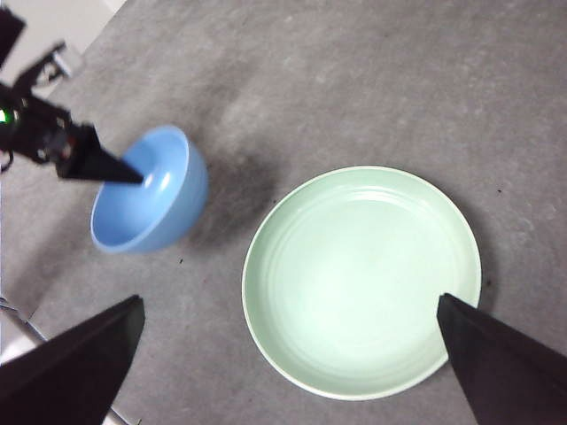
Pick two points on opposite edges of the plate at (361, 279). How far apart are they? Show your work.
True size ≈ 19.7 cm
Edges: (300, 387), (417, 177)
Apparent size = √((417 - 300)² + (387 - 177)²) = 240 px
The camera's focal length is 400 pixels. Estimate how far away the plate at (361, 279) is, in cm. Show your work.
Distance = focal length × true size / apparent size = 400 × 19.7 / 240 = 32.8 cm
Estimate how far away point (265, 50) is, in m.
0.54
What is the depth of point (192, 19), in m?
0.65
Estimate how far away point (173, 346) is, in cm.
39.1
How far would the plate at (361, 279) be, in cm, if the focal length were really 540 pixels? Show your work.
Distance = focal length × true size / apparent size = 540 × 19.7 / 240 = 44.3 cm
